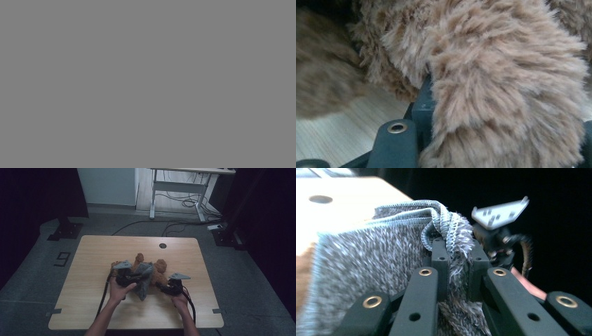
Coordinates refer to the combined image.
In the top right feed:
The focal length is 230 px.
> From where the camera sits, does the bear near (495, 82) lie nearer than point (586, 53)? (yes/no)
yes
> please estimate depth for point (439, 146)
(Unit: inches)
2.7
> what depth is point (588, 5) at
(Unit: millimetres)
130
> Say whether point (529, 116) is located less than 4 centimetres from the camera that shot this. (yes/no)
no
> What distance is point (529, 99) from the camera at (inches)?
2.6
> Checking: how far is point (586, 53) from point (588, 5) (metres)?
0.034
